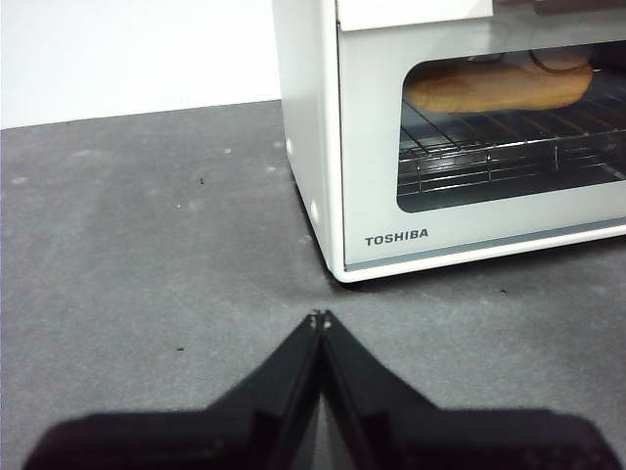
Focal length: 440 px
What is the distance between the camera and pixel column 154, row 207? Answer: 43.6 centimeters
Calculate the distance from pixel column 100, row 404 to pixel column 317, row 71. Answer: 21.7 centimeters
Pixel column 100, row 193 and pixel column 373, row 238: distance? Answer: 32.7 centimeters
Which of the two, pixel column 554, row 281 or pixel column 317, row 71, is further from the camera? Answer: Pixel column 554, row 281
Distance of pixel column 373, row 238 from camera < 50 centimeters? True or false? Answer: True
